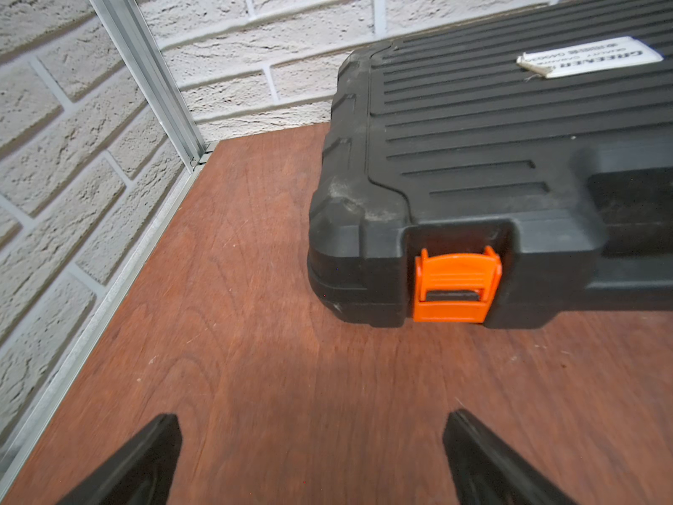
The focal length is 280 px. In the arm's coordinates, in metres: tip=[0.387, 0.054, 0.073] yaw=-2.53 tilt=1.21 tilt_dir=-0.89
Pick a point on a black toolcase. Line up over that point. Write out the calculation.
Black toolcase: pixel (528, 175)
Spot straight below the gripper: (344, 458)
Gap right in the image ~ 0.103 m
Gap up in the image ~ 0.088 m
Image right, in the arm's axes = (cos(yaw), sin(yaw)) = (cos(-2.53), sin(-2.53)) = (-0.819, -0.574)
Image up, in the arm's axes = (-sin(yaw), cos(yaw)) = (0.574, -0.819)
Move = gap right * image right + gap up * image up = 0.103 * (-0.819, -0.574) + 0.088 * (0.574, -0.819) = (-0.034, -0.131) m
Goal = tip + move = (0.387, 0.054) + (-0.034, -0.131) = (0.353, -0.077) m
Distance to move = sqrt((-0.034)**2 + (-0.131)**2) = 0.135 m
Lined up before the move (within 0.02 m)? 0.135 >= 0.02, so no
